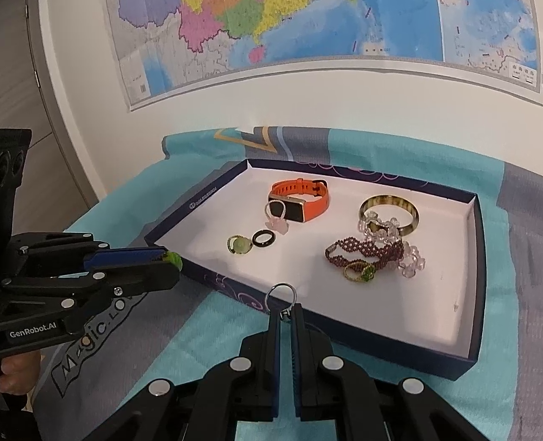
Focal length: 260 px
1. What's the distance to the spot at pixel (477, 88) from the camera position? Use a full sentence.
The estimated depth of the spot at pixel (477, 88) from the camera is 8.3 inches.
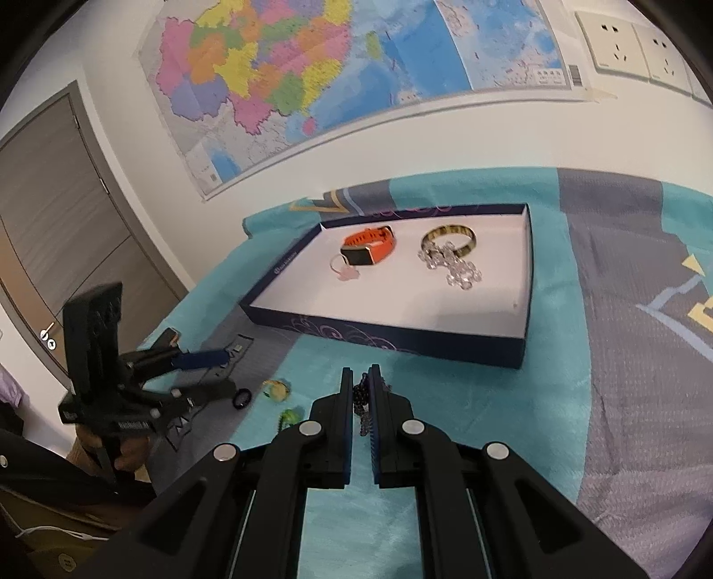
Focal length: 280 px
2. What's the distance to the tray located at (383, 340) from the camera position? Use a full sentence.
The estimated depth of the tray located at (383, 340) from the camera is 8.1 inches.
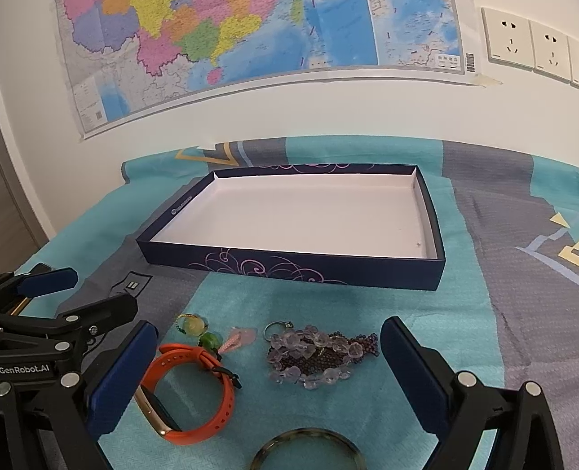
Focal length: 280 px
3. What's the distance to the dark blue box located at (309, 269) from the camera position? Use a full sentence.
The estimated depth of the dark blue box located at (309, 269) from the camera is 8.4 inches.
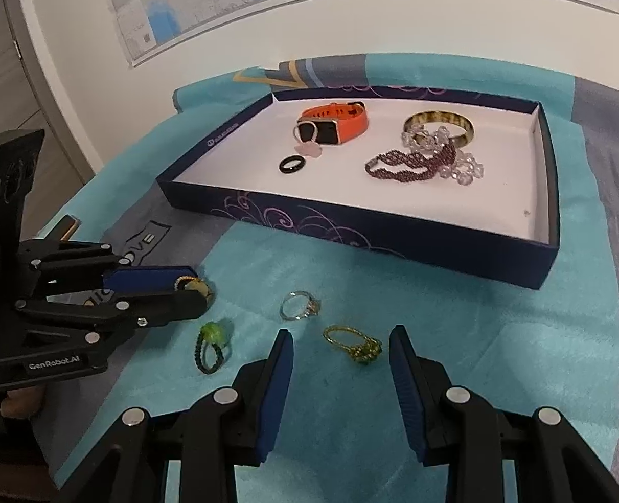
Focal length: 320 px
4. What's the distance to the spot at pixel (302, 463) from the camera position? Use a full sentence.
The estimated depth of the spot at pixel (302, 463) from the camera is 4.1 inches.
